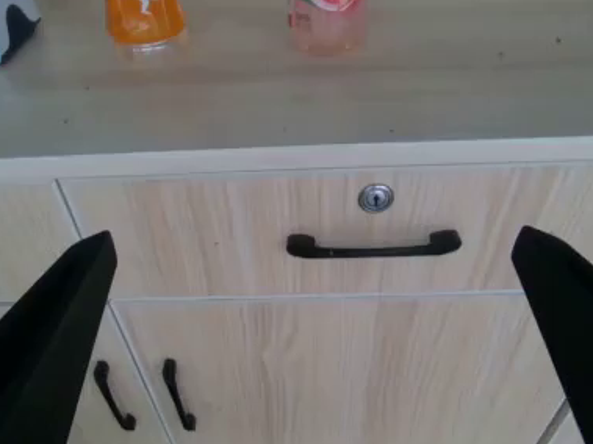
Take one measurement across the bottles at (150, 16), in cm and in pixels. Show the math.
True size ~ 6.0 cm
Endpoints: (107, 16), (183, 16)
Apparent size = 183 - 107 = 76 px
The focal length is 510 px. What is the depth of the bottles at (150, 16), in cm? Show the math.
Depth = focal length * true size / apparent size = 510 * 6.0 / 76 = 40.3 cm
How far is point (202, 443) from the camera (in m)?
0.618
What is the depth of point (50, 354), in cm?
8.4
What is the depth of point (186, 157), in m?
0.316
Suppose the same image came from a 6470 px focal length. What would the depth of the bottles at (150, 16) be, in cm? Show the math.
Depth = focal length * true size / apparent size = 6470 * 6.0 / 76 = 510.8 cm
